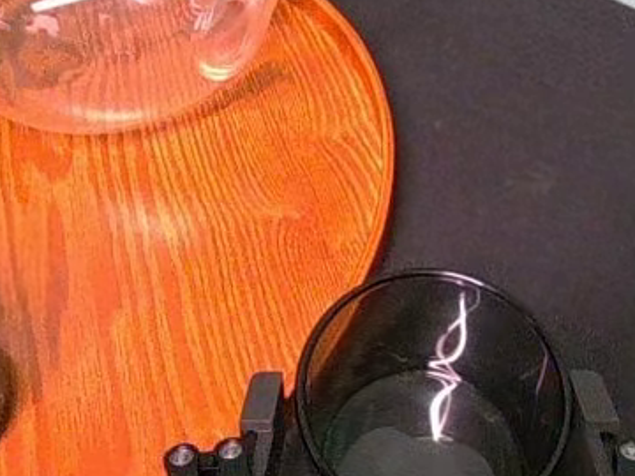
Query: Is it the case that the surface at (203, 99) lies farther from the camera than the surface at (76, 305)? Return a boolean.
Result: True
Query: Is it the case that the surface at (313, 282) lies farther from the camera than the surface at (235, 96)? Return a boolean.
Result: False
Query: Is it the case that the surface at (39, 168) lies farther from the camera than the surface at (350, 459)? Return a boolean.
Result: True
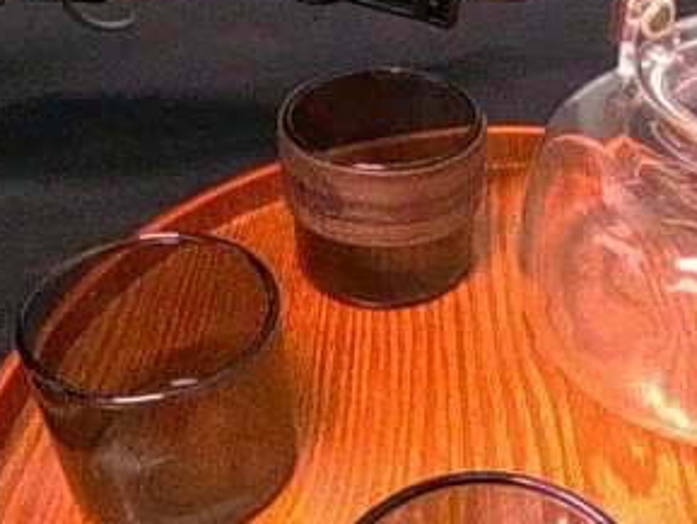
Query: Is it the case that the surface at (283, 445) lies farther from the camera than the surface at (324, 303)? Return a boolean.
Result: False
Query: Is it the case that the surface at (630, 172) lies farther from the camera than the surface at (587, 20)? Return a boolean.
Result: False
Query: Is it the case that the surface at (536, 455) lies farther from the camera than the surface at (133, 404)? Return a boolean.
Result: True
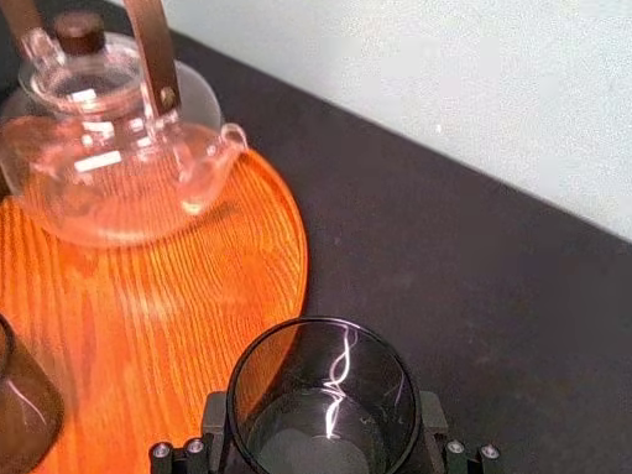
Query: Is it the case that the surface at (97, 240) lies farther from the camera than the surface at (564, 418)? Return a boolean.
Result: True
Query: Is it the case that the surface at (565, 328) lies farther from the camera than the surface at (559, 116)? Return a boolean.
Result: False
Query: Is it the case that the surface at (275, 415) lies farther from the camera than the surface at (552, 313)? Return a boolean.
Result: False
